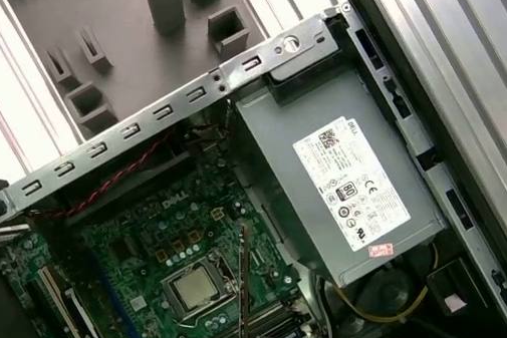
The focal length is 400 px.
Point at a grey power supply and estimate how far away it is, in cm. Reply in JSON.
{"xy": [332, 169], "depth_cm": 24.8}
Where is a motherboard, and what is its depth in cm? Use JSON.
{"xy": [145, 324], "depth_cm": 38.6}
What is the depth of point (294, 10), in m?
0.404
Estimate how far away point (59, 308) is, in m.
0.370
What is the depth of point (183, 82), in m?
0.399
